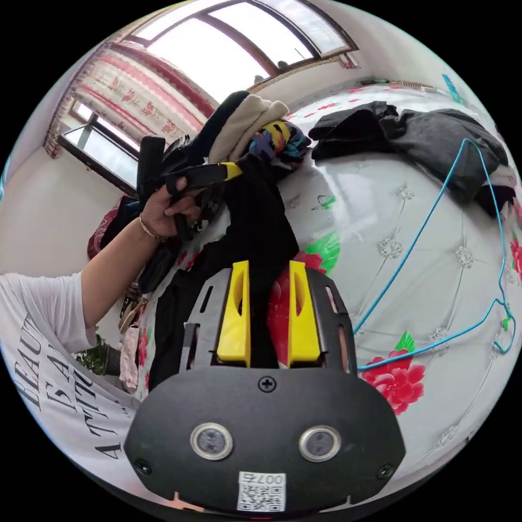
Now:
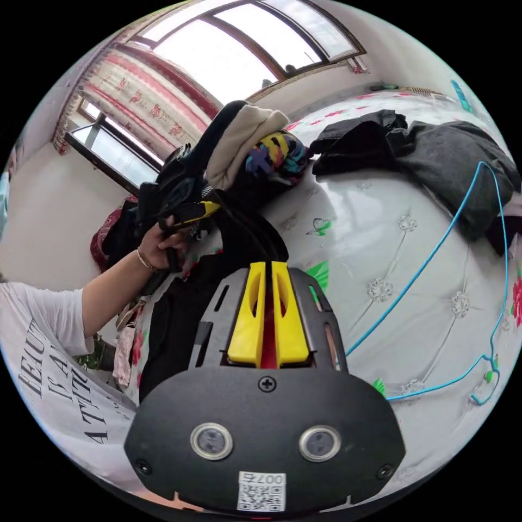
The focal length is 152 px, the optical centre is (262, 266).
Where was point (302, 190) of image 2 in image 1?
[303, 173]
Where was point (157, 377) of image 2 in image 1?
[164, 373]
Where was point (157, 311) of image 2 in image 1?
[161, 305]
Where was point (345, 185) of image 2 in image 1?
[343, 166]
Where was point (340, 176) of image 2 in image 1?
[338, 159]
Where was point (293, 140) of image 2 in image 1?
[293, 127]
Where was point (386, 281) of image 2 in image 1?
[395, 240]
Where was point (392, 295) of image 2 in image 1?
[402, 252]
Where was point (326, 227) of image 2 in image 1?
[331, 201]
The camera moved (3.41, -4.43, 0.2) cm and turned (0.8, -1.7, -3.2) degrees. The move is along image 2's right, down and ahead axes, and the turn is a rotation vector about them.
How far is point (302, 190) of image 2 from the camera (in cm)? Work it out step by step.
Match in image 1: (303, 173)
Lens distortion: too large to triangulate
Depth ≈ 38.8 cm
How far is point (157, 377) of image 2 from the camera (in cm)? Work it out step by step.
Match in image 1: (164, 373)
Lens distortion: too large to triangulate
Depth ≈ 35.9 cm
